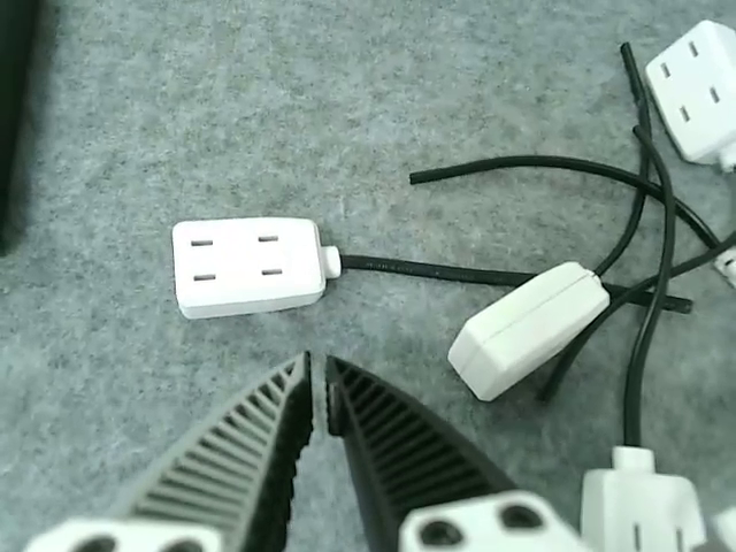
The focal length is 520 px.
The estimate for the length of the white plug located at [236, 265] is 5.6 centimeters.
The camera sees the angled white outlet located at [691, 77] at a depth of 20.4 centimeters.
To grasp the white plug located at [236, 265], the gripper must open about 3.2 centimeters.
